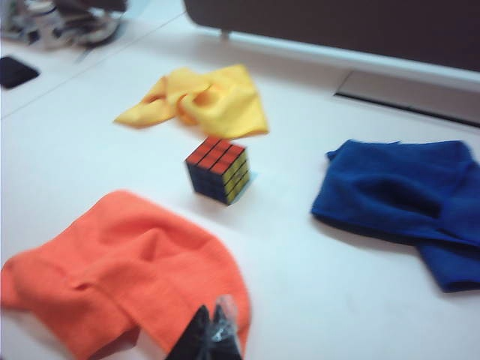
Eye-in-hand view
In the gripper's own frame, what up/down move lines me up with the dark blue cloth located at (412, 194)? Down 12.9 centimetres
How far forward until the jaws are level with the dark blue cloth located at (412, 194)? 25.3 centimetres
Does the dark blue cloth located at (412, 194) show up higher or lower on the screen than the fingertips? Higher
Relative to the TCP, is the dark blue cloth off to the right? Yes
